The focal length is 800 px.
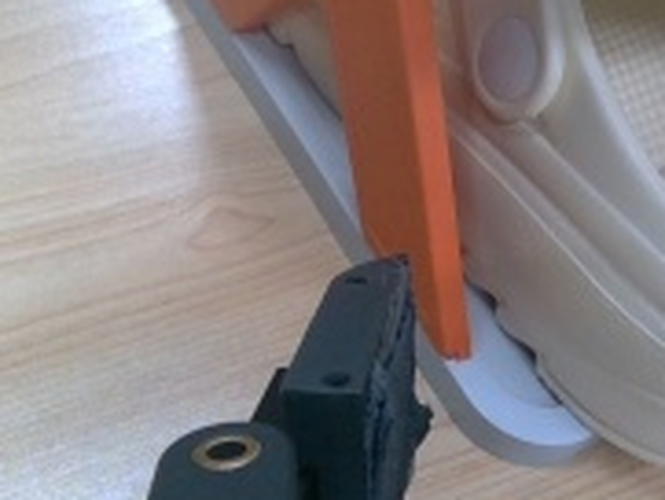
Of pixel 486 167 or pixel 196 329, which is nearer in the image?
pixel 486 167

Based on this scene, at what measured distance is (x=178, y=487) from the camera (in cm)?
7.1

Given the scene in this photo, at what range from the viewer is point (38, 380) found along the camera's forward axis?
176 mm

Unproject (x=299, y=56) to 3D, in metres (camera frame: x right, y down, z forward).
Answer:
(-0.007, -0.050, 0.218)

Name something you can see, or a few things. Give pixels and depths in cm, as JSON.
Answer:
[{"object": "orange post", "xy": [417, 148], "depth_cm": 15.6}]

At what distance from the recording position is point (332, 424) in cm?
7.7

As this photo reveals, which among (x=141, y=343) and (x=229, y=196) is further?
(x=229, y=196)

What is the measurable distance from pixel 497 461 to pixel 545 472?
0.038ft

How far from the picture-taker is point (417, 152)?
6.15 inches

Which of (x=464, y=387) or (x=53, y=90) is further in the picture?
(x=53, y=90)

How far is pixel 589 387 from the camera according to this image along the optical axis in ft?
0.52

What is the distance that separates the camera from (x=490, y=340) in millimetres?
182

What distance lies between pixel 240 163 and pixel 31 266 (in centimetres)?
5.6

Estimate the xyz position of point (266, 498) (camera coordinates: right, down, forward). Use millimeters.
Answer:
(-5, 21, 68)

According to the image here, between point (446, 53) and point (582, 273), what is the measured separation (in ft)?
0.18

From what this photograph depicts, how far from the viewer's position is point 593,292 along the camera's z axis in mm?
149

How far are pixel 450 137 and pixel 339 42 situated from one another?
0.03 m

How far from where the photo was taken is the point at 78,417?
6.78 inches
